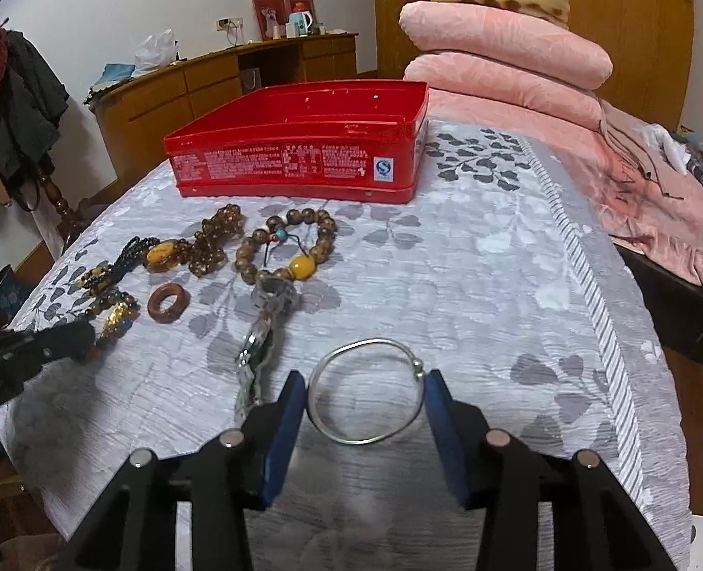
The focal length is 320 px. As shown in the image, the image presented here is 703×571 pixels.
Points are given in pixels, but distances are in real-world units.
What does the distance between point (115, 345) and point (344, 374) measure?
0.155 m

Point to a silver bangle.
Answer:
(367,390)

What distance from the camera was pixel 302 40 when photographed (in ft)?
5.836

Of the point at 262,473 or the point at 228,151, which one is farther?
the point at 228,151

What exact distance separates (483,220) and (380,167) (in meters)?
0.089

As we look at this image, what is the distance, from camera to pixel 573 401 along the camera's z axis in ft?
0.391

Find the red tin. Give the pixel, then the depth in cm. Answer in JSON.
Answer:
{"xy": [302, 154], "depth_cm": 23.8}

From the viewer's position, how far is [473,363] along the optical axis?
14.3cm

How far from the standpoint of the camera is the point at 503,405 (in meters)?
0.125

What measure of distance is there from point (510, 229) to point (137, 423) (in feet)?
0.913

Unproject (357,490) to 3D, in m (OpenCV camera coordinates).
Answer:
(0.002, 0.080, 0.106)

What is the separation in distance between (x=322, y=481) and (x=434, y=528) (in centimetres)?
4.9

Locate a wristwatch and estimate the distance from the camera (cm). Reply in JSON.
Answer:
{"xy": [260, 345], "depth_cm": 14.1}

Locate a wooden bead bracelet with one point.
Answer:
[286,247]

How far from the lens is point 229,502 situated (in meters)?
0.053

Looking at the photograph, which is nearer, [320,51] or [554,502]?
[554,502]

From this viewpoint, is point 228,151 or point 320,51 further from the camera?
point 320,51

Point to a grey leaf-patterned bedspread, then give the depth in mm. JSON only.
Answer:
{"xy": [493, 273], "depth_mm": 188}

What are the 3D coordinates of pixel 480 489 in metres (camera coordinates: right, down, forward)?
(0.030, 0.047, 0.058)

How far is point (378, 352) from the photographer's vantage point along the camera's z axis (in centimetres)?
15.4

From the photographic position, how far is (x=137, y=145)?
120.2cm

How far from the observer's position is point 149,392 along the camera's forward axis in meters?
0.141

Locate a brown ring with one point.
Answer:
(168, 302)
